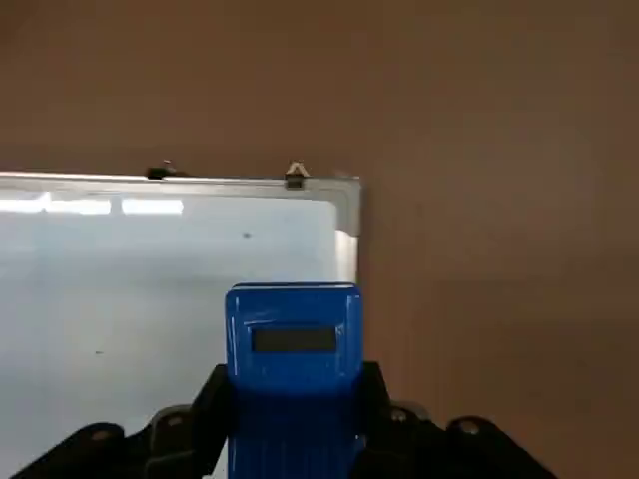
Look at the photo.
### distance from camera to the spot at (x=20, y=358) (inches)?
Approximately 13.7in.

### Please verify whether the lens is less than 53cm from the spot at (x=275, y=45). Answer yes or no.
yes

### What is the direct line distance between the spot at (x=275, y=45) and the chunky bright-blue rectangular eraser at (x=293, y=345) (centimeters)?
I'd say 28.8cm.

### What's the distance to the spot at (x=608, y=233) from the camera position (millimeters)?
About 326mm.

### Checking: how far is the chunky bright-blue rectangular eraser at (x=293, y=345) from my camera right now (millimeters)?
Somewhere near 136mm.

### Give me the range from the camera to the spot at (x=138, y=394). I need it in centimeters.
Looks like 34.5cm.

